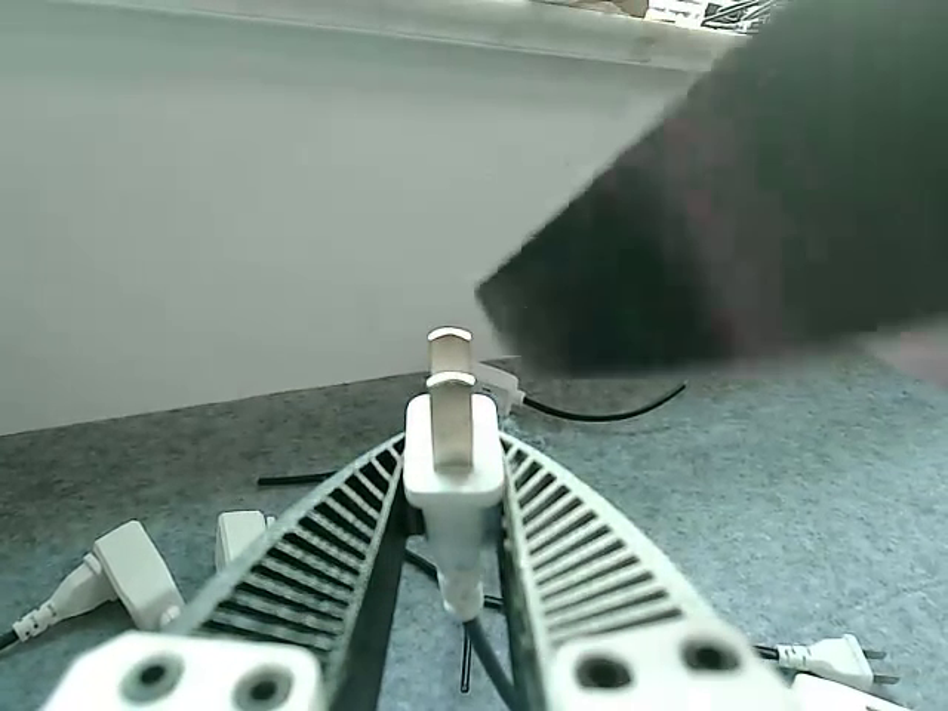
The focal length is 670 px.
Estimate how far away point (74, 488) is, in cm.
35.8
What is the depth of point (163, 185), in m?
0.371
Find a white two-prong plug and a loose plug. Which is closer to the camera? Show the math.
White two-prong plug: pixel (448, 436), depth ≈ 11.1 cm
Loose plug: pixel (830, 655), depth ≈ 30.4 cm
Depths: 11.1 < 30.4
Closer: white two-prong plug
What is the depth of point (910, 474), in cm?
46.8
